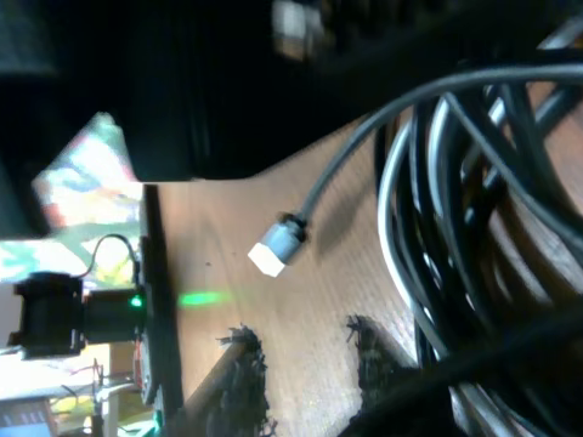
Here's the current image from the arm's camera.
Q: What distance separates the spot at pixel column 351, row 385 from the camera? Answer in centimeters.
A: 7.0
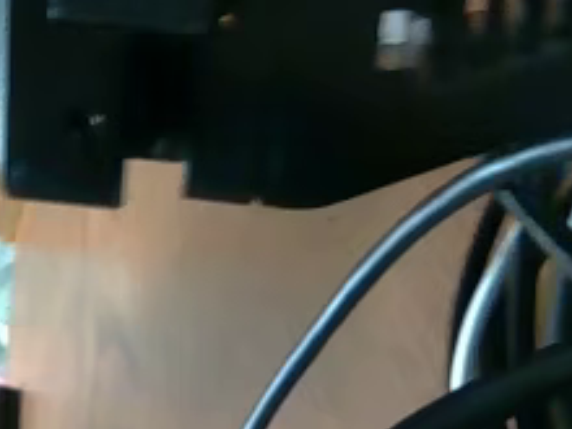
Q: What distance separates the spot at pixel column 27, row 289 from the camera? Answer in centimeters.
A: 75.0
